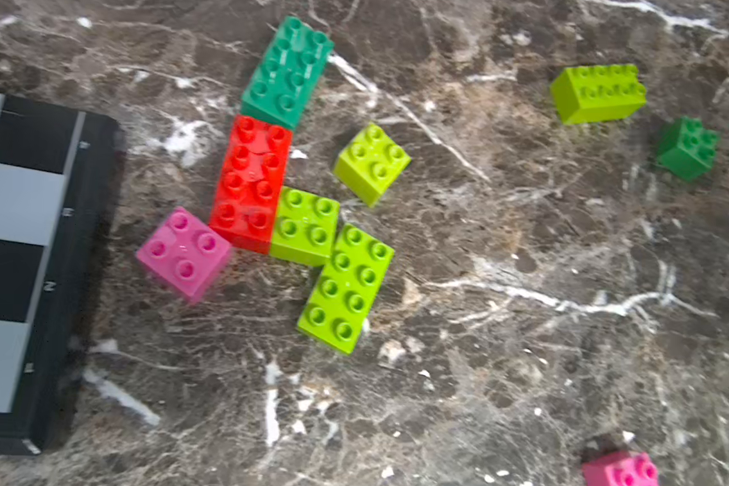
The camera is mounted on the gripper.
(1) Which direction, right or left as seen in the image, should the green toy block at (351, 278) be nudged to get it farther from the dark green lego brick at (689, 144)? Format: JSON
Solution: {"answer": "left"}
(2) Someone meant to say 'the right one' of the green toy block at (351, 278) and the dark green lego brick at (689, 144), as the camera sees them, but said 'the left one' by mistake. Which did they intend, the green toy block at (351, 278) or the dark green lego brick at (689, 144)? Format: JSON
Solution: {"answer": "the dark green lego brick"}
